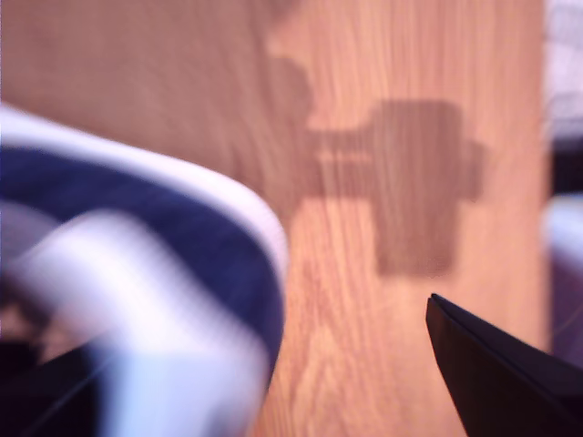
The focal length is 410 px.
> distance from camera to the point at (367, 372)?
18.2 cm
> Camera-to-point at (68, 100) range?
16.4 cm
> Which of the point at (54, 371) or the point at (223, 15) is the shorter distance from the camera?
The point at (54, 371)
> Report the depth value at the point at (85, 91).
16.2 cm
> please estimate depth for the point at (283, 91)
15.7 cm
